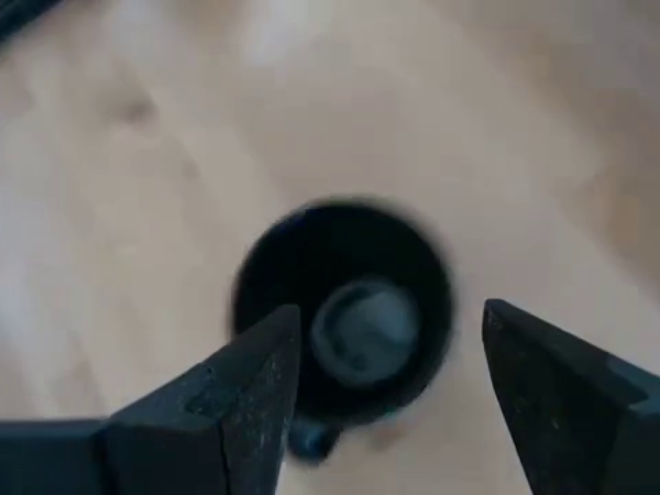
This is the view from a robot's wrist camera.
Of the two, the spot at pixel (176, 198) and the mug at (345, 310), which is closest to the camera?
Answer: The mug at (345, 310), I think.
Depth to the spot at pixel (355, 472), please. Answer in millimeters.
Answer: 265mm from the camera.
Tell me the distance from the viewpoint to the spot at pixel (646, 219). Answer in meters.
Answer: It's roughly 0.268m from the lens.
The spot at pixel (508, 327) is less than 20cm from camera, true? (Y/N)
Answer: Y
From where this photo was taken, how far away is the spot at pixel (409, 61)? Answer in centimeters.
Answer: I'd estimate 35.0cm.
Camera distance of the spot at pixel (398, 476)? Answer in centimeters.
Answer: The depth is 25.8cm.
